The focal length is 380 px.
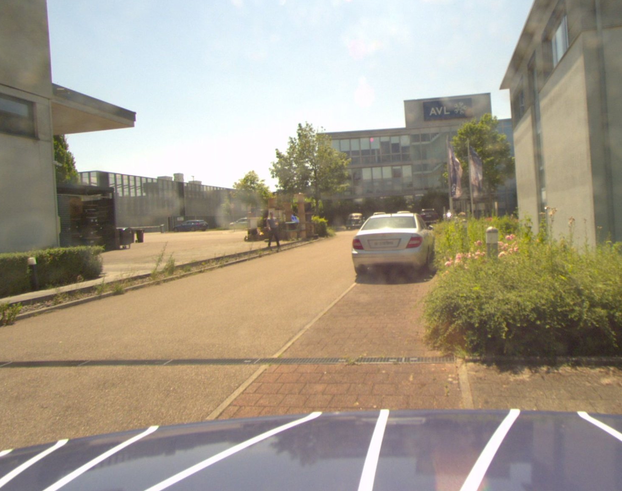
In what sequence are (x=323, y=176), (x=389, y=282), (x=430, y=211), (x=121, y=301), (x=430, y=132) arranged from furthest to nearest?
(x=430, y=132), (x=323, y=176), (x=430, y=211), (x=121, y=301), (x=389, y=282)

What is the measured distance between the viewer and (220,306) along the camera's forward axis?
25.9 ft

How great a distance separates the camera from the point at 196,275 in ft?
40.8

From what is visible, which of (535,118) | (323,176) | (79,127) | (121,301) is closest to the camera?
(121,301)

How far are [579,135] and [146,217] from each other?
66297 mm

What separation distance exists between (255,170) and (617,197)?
40042mm

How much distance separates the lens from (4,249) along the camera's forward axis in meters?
10.5

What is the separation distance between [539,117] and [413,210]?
24411 mm

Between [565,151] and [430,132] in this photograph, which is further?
[430,132]

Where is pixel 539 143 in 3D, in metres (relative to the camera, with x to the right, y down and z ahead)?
(10.85, -4.78, 16.22)

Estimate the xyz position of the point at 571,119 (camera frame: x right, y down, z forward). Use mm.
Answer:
(8319, -3988, 10645)

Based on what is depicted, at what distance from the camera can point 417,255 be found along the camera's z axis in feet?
26.3

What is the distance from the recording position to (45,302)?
886 centimetres

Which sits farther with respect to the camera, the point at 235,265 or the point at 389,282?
the point at 235,265

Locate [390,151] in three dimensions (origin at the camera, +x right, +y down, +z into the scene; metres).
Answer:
(9.82, -11.18, 44.30)

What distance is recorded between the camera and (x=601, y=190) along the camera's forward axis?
30.6ft

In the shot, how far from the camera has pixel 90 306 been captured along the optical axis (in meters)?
9.07

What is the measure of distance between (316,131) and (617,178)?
3140 centimetres

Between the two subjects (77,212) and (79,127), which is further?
(77,212)

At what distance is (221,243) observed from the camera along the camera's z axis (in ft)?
85.1

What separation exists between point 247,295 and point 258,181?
127 ft

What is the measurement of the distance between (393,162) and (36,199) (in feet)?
126

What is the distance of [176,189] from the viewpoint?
7460 cm
